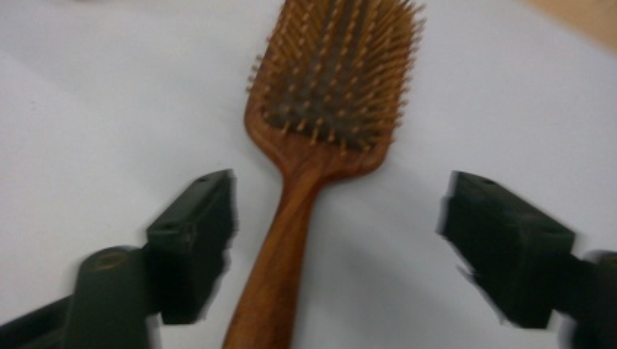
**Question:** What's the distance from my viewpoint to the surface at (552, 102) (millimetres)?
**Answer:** 213 millimetres

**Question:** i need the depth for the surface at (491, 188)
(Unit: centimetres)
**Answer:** 8.4 centimetres

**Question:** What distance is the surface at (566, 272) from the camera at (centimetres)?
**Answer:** 6.5 centimetres

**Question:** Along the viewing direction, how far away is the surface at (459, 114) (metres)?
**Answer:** 0.201 metres

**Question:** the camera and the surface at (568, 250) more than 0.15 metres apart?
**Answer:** no

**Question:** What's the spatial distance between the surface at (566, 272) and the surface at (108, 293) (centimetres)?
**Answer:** 8.9 centimetres

